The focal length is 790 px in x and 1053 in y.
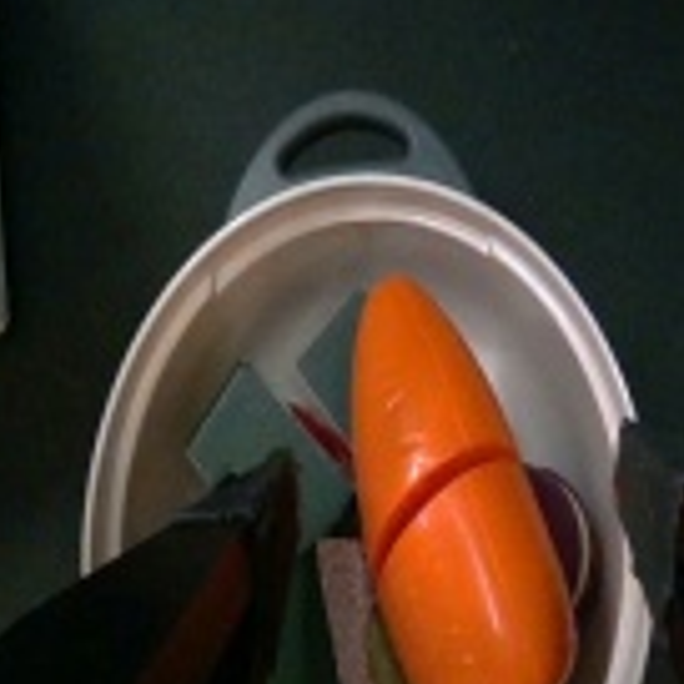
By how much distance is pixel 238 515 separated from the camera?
0.377ft

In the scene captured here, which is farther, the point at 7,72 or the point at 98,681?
the point at 7,72

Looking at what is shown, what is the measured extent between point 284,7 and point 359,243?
70 millimetres

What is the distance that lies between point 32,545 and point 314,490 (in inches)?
3.21

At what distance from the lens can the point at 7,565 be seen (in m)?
0.208

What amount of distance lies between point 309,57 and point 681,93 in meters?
0.097

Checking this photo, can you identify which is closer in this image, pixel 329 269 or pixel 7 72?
pixel 329 269

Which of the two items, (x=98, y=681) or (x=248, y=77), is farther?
(x=248, y=77)

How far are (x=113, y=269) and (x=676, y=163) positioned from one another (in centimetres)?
14.6

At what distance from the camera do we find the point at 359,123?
0.577ft

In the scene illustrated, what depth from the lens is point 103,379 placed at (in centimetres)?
21.0

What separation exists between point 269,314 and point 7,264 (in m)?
0.080

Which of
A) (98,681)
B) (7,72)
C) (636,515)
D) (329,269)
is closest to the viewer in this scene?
(98,681)

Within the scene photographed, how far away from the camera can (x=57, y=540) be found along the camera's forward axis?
0.207 metres

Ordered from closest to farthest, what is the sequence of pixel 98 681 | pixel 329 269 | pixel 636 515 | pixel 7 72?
1. pixel 98 681
2. pixel 636 515
3. pixel 329 269
4. pixel 7 72

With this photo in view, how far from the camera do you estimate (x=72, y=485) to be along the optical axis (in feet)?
0.683

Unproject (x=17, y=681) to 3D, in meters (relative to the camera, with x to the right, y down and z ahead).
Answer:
(-0.032, 0.025, 0.081)

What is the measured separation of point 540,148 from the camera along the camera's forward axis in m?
0.199

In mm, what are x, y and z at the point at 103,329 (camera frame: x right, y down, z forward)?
(-61, -2, 212)

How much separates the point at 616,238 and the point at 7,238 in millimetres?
159

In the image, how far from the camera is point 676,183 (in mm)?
193

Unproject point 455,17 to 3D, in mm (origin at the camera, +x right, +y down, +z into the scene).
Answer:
(30, -64, 208)

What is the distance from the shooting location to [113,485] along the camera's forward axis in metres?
0.168
